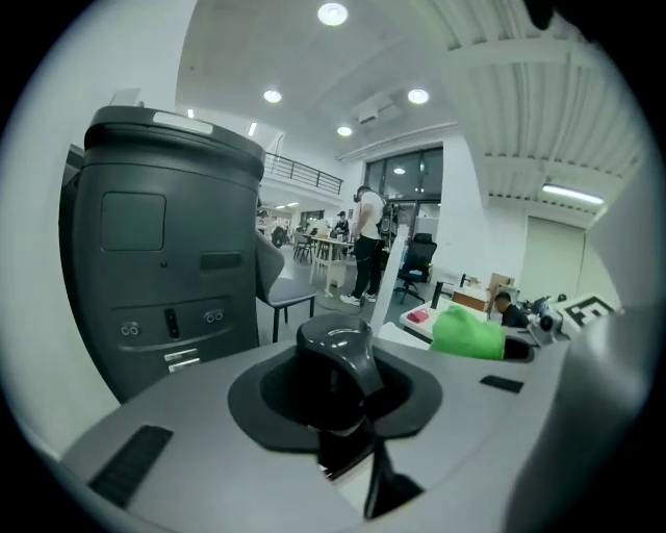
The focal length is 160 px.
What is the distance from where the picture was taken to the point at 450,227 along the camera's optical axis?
3675mm

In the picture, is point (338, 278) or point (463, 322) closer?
point (463, 322)

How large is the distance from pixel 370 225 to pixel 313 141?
5870 mm

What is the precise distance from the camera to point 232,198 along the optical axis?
0.360 metres

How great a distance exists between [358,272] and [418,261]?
47.75 inches

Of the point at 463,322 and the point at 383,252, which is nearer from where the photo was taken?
the point at 463,322

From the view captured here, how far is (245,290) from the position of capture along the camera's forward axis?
0.449 m

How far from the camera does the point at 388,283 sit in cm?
18.8

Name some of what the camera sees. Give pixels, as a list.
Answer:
- soap dispenser [338, 352]

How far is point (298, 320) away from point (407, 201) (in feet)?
17.106

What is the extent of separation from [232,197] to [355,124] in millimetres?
6080

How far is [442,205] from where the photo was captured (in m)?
3.770

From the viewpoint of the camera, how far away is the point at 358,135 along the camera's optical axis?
4.870 m

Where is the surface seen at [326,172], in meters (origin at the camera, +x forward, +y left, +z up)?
(6.049, 0.189, 3.790)

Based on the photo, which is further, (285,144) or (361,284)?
(285,144)

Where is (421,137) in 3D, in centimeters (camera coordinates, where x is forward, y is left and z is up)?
(378.8, -290.4, 397.3)

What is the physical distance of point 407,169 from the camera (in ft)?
15.300

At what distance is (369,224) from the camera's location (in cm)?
167.0
